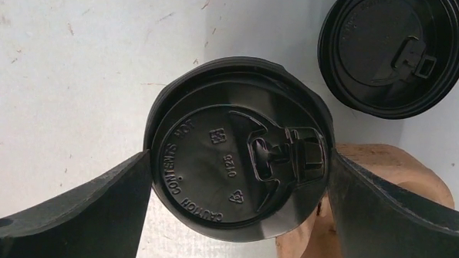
**Question:** Do I correct left or right to get aligned with the loose black lid at 395,42?
**Answer:** right

**Question:** Would a 6 cm advance of the TCP along its approach vector fall short of the loose black lid at 395,42?
**Answer:** Yes.

